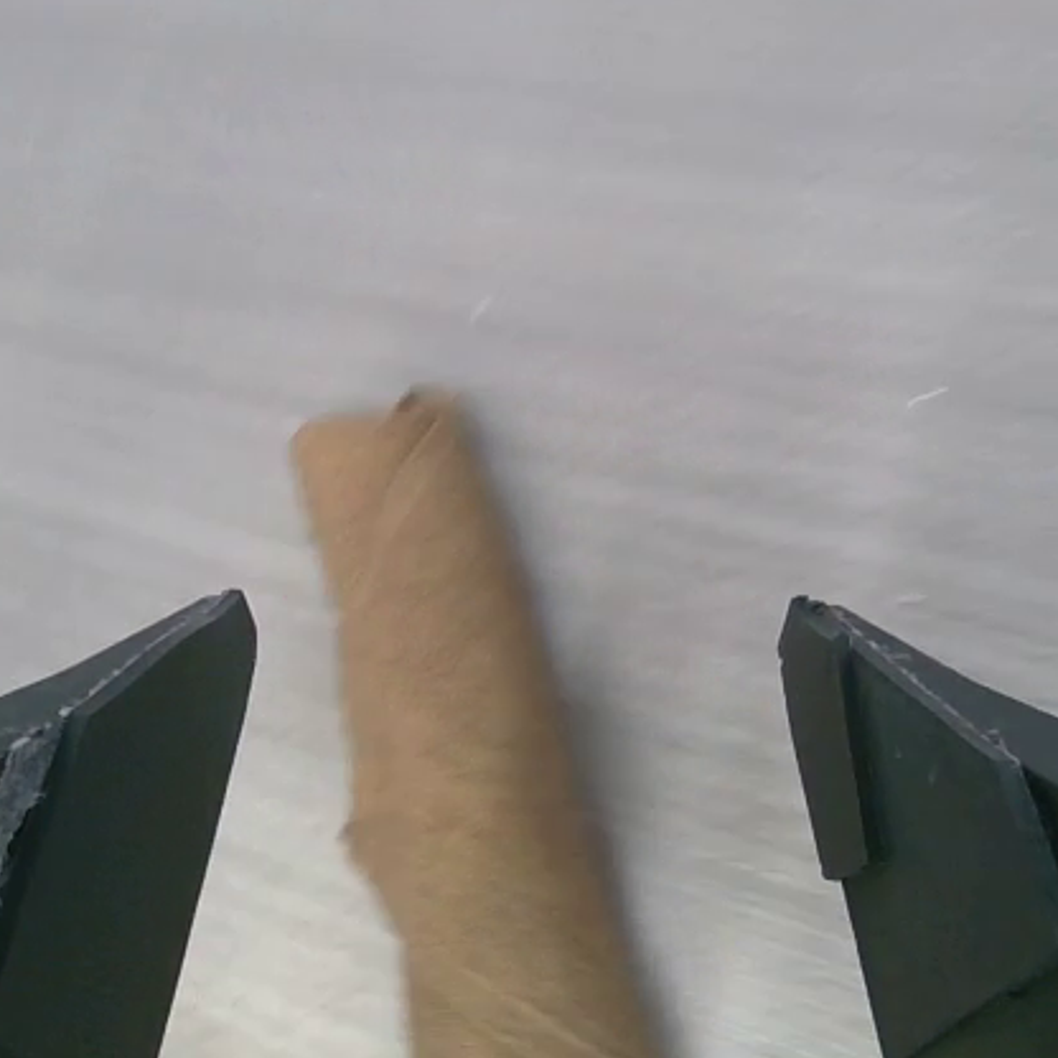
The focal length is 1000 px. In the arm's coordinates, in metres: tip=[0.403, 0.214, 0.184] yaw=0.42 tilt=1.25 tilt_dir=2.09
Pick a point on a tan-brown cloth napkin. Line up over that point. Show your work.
Tan-brown cloth napkin: pixel (466, 830)
Where the gripper would land: (677, 762)
Error right in the image: about -0.050 m
Error up in the image: about -0.021 m
Image right, in the arm's axes = (cos(yaw), sin(yaw)) = (cos(0.42), sin(0.42)) = (0.913, 0.408)
Image up, in the arm's axes = (-sin(yaw), cos(yaw)) = (-0.408, 0.913)
Move = error right * image right + error up * image up = -0.050 * (0.913, 0.408) + (-0.021) * (-0.408, 0.913) = (-0.037, -0.040) m
Target = tip + move = (0.403, 0.214) + (-0.037, -0.040) = (0.366, 0.174) m
Length of the move = sqrt((-0.037)^2 + (-0.040)^2) = 0.054 m
Lined up to begin with (within 0.02 m)? 0.054 >= 0.02, so no
